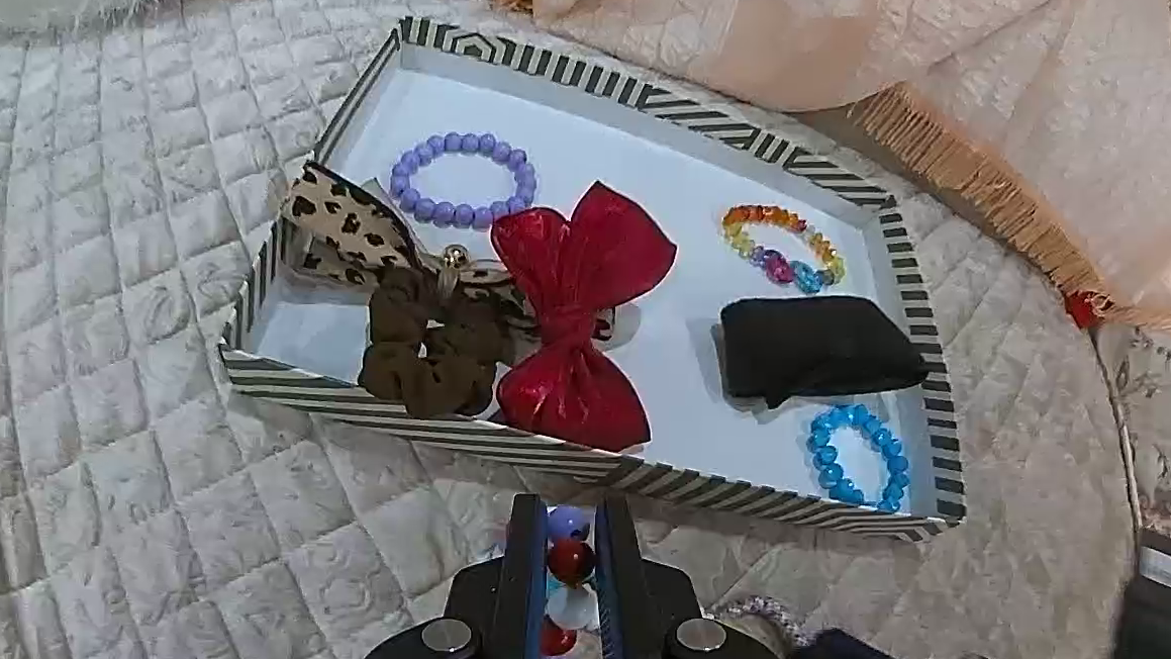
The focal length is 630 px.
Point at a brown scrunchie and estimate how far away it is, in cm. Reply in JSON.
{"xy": [464, 340], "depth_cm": 22.3}
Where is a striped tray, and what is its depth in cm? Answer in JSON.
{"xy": [290, 344], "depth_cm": 23.3}
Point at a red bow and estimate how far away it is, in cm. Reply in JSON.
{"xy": [576, 266], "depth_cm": 23.8}
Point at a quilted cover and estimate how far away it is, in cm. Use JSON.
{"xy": [55, 435], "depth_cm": 18.1}
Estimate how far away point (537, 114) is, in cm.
33.9
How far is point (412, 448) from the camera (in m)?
0.230
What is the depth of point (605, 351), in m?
0.275
